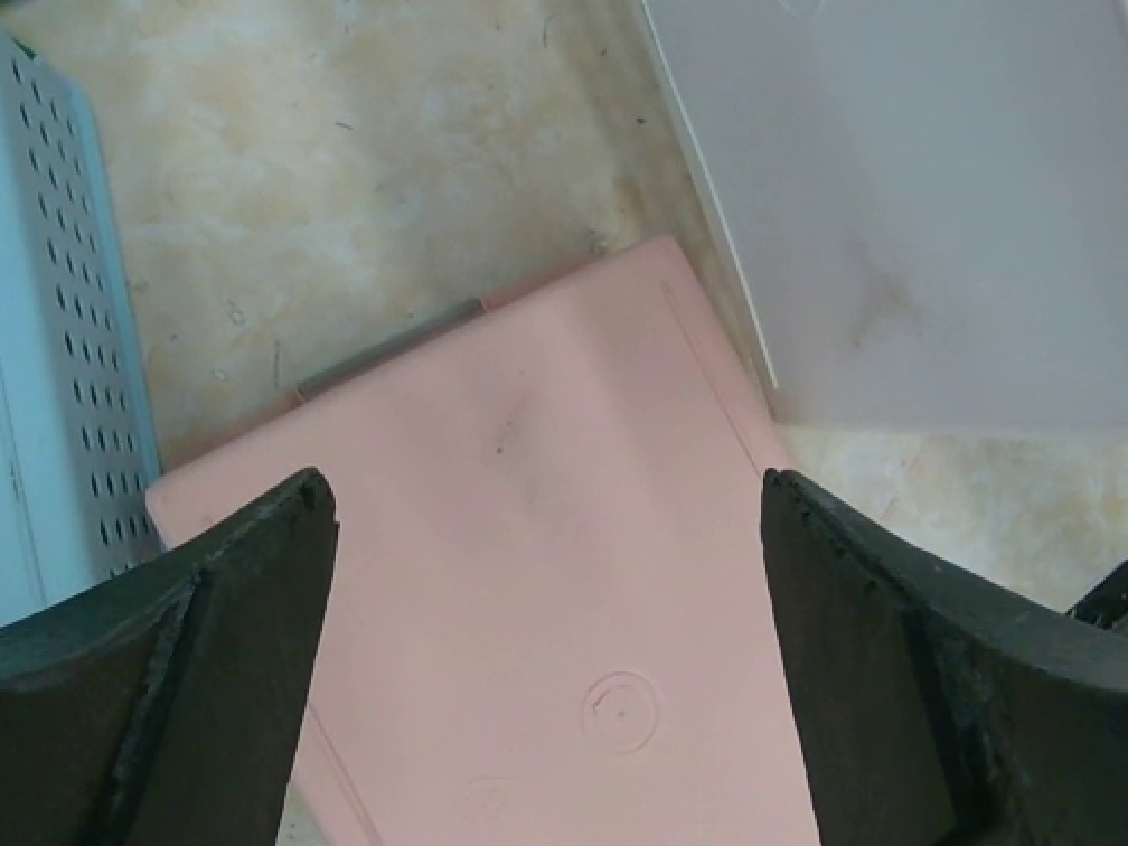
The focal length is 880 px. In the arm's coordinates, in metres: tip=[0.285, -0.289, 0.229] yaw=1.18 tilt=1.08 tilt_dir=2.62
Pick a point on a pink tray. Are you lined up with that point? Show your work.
Pink tray: at (533, 585)
Going straight down, the gripper lands at: (461, 522)
Offset right in the picture ≈ 0.023 m
Offset up in the picture ≈ -0.019 m
Picture right, in the arm's axes = (cos(yaw), sin(yaw)) = (cos(1.18), sin(1.18)) = (0.381, 0.925)
Picture up, in the arm's axes = (-sin(yaw), cos(yaw)) = (-0.925, 0.381)
Move = offset right * picture right + offset up * picture up = 0.023 * (0.381, 0.925) + (-0.019) * (-0.925, 0.381) = (0.026, 0.014) m
New position = tip + move = (0.285, -0.289) + (0.026, 0.014) = (0.311, -0.275) m
Length of the move = sqrt(0.026^2 + 0.014^2) = 0.030 m
Lined up (within 0.02 m)? 0.030 >= 0.02, so no
